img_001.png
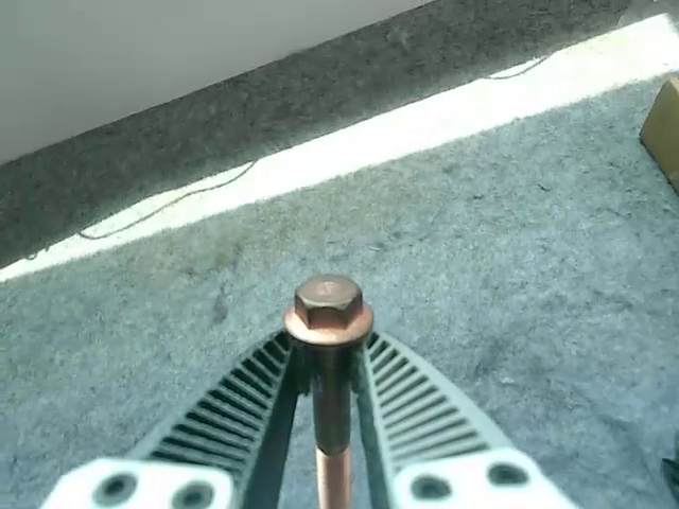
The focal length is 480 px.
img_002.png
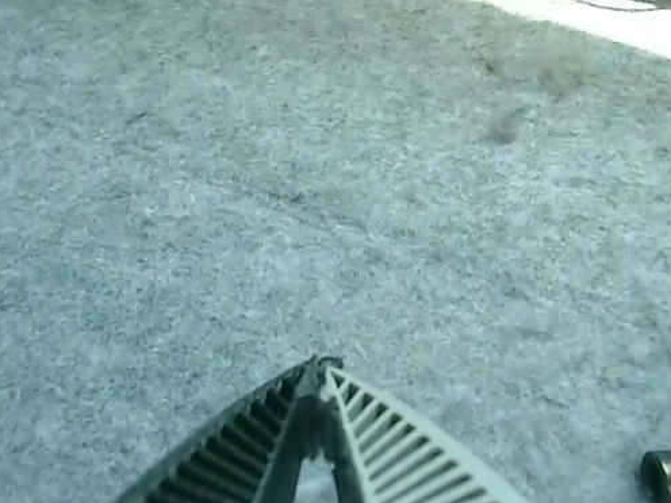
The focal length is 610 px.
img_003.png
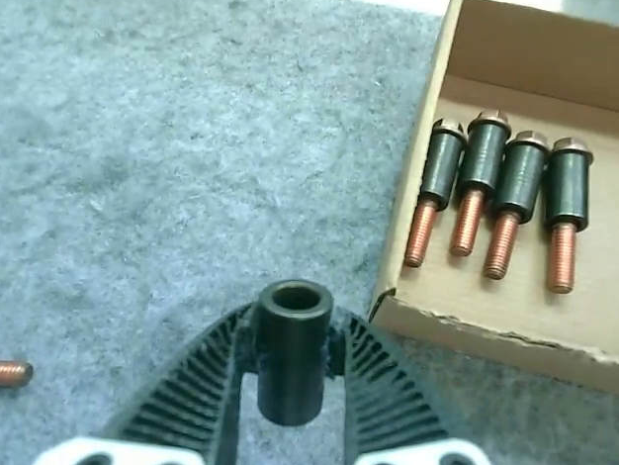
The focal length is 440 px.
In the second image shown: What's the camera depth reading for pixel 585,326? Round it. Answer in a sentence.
The photo places pixel 585,326 at a depth of 8 inches.
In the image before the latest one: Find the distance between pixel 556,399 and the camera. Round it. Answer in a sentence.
Along the camera's viewing axis, pixel 556,399 is 8 inches out.
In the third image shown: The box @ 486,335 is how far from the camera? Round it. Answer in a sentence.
The distance between the lens and the box @ 486,335 is 6 inches.
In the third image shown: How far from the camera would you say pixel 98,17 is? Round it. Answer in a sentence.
The camera is separated from pixel 98,17 by 11 inches.
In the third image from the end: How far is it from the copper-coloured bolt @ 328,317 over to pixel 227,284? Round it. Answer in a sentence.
Measured point to point, the copper-coloured bolt @ 328,317 and pixel 227,284 are 9 inches apart.
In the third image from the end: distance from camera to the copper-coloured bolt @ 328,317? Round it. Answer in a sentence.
Seen from the camera, the copper-coloured bolt @ 328,317 lies at a depth of 4 inches.
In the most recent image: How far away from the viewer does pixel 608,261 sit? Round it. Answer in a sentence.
In camera coordinates, pixel 608,261 has a depth of 8 inches.
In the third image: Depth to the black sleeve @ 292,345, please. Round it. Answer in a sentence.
Looking through the camera, the black sleeve @ 292,345 is about 4 inches away.
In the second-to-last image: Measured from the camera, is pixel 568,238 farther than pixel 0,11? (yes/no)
no
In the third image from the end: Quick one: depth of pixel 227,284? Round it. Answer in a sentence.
As far as I can tell, pixel 227,284 is 13 inches from the camera.
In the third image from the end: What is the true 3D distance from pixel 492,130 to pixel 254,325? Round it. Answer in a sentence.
The real-world distance between pixel 492,130 and pixel 254,325 is approximately 9 inches.
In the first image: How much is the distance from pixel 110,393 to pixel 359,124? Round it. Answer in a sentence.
The distance separating pixel 110,393 and pixel 359,124 is roughly 10 inches.
